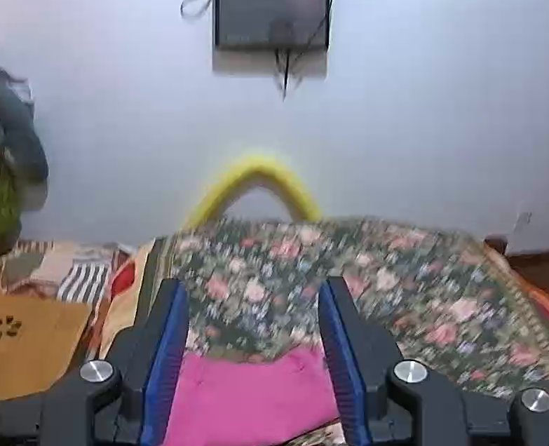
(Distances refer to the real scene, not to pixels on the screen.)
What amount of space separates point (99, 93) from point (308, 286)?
1.148 metres

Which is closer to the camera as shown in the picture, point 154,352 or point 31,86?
point 154,352

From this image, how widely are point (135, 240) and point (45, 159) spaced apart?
1.652 feet

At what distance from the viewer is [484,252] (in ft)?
2.932

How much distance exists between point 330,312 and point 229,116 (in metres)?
1.523

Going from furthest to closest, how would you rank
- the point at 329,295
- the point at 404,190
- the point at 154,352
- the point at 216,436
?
the point at 404,190 > the point at 216,436 > the point at 329,295 > the point at 154,352

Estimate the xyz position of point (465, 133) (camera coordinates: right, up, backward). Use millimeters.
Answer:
(803, 357, -1647)

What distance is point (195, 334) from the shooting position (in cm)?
70.6

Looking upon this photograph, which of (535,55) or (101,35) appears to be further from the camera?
(535,55)

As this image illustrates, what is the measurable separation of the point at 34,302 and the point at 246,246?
0.472 meters

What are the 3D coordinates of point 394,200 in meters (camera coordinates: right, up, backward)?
(0.499, 0.087, -1.746)

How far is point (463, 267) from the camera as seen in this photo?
0.816 meters

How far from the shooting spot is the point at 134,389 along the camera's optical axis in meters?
0.076

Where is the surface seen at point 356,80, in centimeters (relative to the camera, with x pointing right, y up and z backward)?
(31.2, 52.7, -153.4)

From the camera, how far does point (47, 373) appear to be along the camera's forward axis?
62.3 centimetres

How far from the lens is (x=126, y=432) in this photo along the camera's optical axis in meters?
0.069

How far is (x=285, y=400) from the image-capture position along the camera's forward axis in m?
0.539

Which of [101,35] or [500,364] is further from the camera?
[101,35]

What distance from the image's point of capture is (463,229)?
1.834 meters

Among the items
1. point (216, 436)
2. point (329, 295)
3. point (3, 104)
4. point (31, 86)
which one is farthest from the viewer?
point (31, 86)

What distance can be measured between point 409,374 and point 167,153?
5.270ft

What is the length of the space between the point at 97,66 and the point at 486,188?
1.702 m

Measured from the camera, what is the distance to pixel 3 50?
54.02 inches
